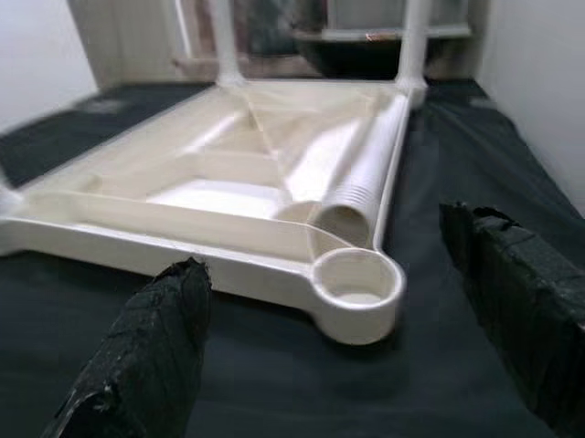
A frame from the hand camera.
How far away does the surface at <524, 138> sit from the point where this was shot?
Options: 43.0 in | 19.6 in
19.6 in
how far the surface at <567, 202> from the surface at <524, 138>
Options: 12.7 in | 7.3 in | 4.1 in
7.3 in
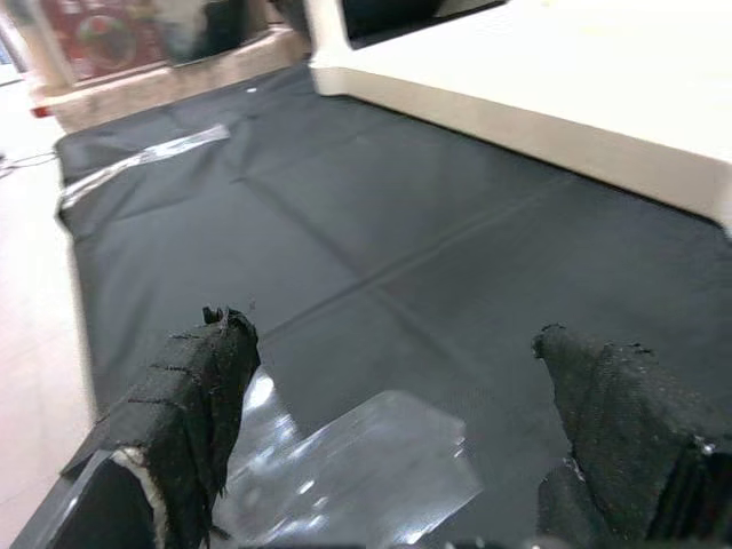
How far away does the surface at <609, 530> sit from the point where this was shot?
Options: 5.7 in | 3.0 in
3.0 in
how far the surface at <177, 44> from the surface at <650, 432>
Options: 14.9 in | 24.5 in | 66.4 in | 40.3 in
40.3 in
